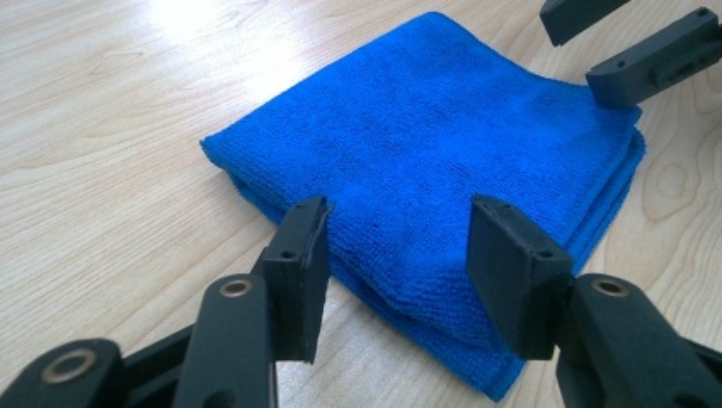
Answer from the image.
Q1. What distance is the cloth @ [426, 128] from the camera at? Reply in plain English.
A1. 17.2 cm.

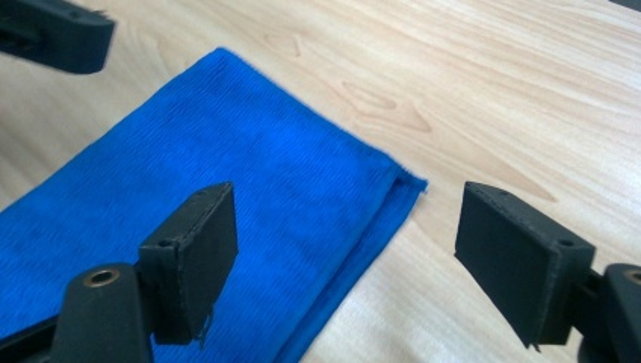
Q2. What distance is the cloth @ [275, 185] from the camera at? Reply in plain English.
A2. 17.0 cm.

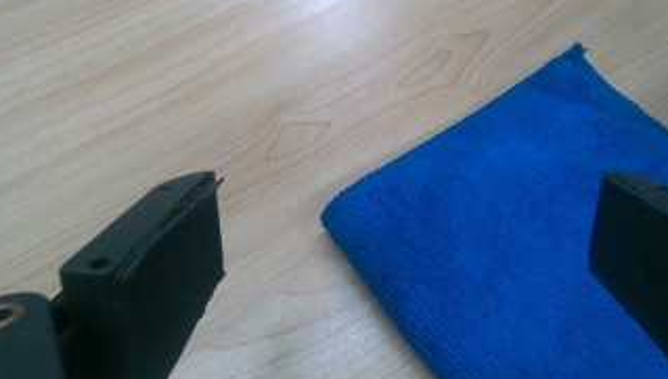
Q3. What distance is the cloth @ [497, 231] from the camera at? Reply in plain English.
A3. 16.7 cm.

